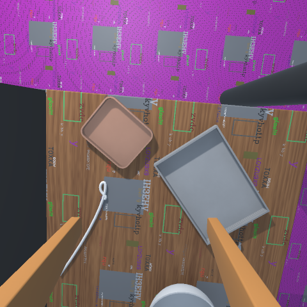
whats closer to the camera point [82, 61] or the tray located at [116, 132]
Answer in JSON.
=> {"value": "tray located at [116, 132]"}
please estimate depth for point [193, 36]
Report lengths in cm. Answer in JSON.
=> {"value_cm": 108.0}
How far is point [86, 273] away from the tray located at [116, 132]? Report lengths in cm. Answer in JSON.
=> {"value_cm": 33.9}
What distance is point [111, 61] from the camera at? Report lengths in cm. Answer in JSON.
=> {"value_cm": 112.3}
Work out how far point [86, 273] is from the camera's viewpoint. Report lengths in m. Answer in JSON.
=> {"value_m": 0.523}
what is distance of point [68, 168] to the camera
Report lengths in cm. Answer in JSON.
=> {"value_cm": 47.8}
